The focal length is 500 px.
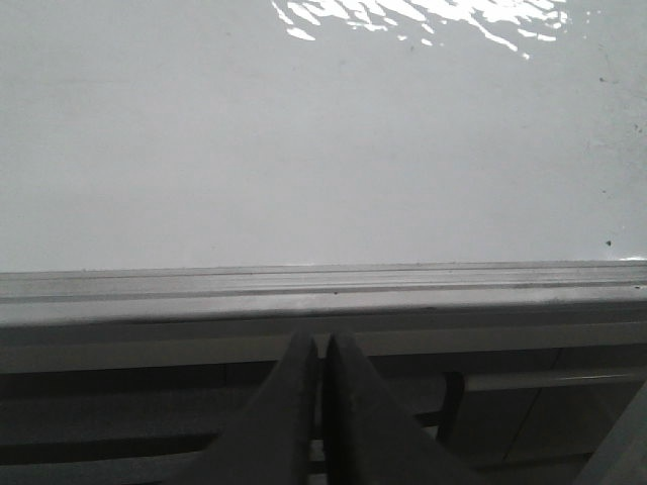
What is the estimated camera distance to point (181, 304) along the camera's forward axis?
189 millimetres

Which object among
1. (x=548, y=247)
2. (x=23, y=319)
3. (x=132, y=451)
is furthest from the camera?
(x=132, y=451)

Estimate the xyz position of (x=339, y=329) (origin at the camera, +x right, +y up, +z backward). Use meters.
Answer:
(0.006, -0.044, -0.204)

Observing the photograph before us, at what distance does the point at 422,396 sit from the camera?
0.31 metres

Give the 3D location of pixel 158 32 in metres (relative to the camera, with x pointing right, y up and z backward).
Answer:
(-0.067, 0.076, -0.202)

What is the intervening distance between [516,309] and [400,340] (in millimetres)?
50

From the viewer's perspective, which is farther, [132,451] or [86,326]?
[132,451]

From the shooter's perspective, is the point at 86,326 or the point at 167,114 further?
the point at 167,114

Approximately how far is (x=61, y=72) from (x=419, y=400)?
261 mm

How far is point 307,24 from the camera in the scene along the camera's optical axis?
0.693 feet

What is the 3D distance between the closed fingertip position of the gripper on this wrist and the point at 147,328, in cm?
9.4

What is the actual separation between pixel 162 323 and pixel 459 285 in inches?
4.67

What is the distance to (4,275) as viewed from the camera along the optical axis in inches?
7.36

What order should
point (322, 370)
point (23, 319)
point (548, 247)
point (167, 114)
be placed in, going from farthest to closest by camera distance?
point (548, 247)
point (167, 114)
point (23, 319)
point (322, 370)

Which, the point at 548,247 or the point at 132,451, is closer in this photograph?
the point at 548,247

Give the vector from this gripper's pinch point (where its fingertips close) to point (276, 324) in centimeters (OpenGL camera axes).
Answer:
(-1.8, -0.7, -7.7)

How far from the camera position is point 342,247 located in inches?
8.16

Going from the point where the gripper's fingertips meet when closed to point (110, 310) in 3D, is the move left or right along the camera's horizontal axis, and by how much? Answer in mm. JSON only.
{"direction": "left", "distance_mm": 78}

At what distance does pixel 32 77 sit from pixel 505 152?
196 millimetres

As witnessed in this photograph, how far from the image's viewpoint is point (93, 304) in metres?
0.19

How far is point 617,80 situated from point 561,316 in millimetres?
112

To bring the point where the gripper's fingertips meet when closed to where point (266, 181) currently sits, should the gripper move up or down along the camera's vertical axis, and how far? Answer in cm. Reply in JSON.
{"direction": "up", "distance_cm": 5.0}

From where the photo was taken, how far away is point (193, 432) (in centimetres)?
28.9

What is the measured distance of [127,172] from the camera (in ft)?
0.64

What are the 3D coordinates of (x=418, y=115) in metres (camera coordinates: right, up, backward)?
(0.041, 0.046, -0.216)

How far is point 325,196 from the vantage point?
0.681 feet

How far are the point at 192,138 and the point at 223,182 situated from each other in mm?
21
